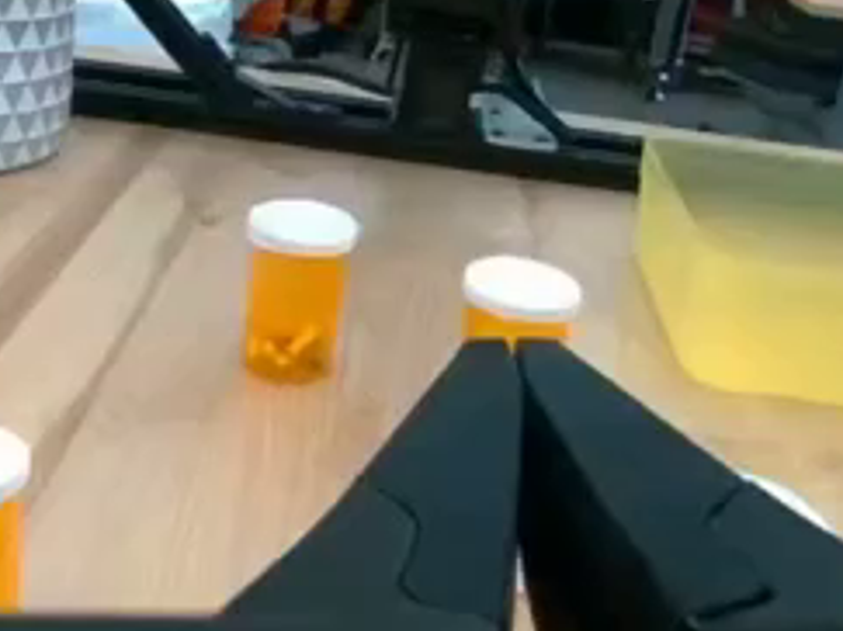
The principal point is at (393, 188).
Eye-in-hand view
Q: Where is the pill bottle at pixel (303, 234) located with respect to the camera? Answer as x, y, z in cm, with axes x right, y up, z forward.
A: -3.7, -1.8, 45.3
